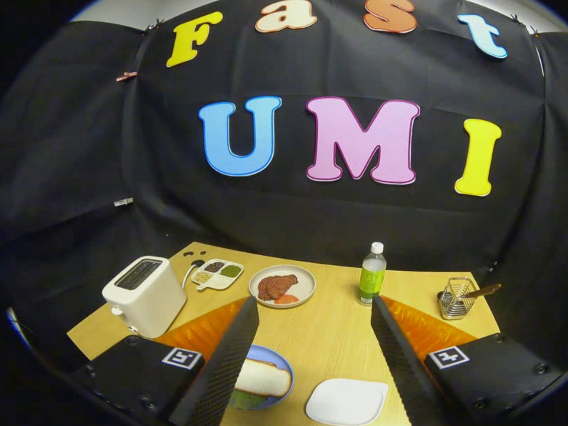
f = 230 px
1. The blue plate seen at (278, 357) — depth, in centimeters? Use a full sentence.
The camera sees the blue plate seen at (278, 357) at a depth of 41.0 cm.
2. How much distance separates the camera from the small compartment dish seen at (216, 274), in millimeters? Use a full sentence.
The range from the camera to the small compartment dish seen at (216, 274) is 758 mm.
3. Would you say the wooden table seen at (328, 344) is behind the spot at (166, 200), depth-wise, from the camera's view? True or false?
false
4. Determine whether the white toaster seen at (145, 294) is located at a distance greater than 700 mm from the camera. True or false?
false
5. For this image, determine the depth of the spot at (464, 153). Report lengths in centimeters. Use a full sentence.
From the viewpoint of this photo, the spot at (464, 153) is 55.9 cm away.
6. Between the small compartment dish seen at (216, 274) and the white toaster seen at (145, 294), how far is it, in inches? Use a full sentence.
Between the white toaster seen at (145, 294) and the small compartment dish seen at (216, 274), the distance is 13.2 in.
